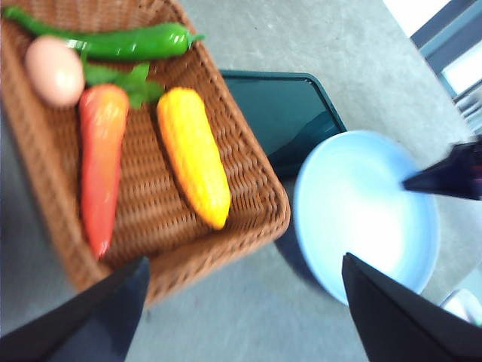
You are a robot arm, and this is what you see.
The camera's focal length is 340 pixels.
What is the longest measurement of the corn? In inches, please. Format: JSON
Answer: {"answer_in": 5.6}
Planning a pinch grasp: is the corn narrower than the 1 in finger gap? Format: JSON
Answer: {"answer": false}
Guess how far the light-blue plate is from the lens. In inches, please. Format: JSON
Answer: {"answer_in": 17.0}
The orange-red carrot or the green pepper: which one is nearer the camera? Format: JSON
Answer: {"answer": "orange-red carrot"}
